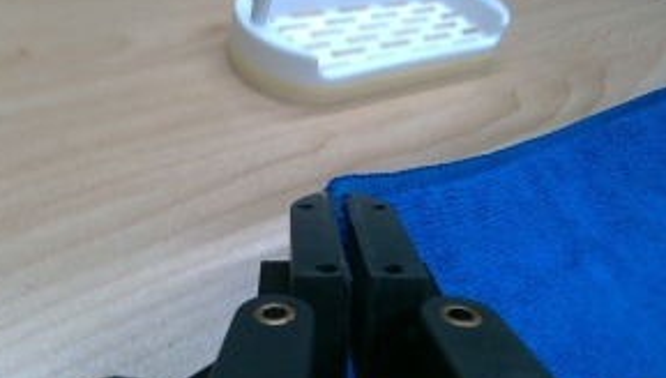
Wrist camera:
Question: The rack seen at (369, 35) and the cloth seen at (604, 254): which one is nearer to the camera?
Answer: the cloth

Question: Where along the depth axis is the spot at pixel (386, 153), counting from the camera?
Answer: ~222 millimetres

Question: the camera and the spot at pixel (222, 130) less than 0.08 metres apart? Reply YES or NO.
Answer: NO

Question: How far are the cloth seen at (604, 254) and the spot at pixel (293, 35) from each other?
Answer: ~166 millimetres

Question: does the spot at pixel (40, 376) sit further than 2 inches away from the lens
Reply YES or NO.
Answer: YES

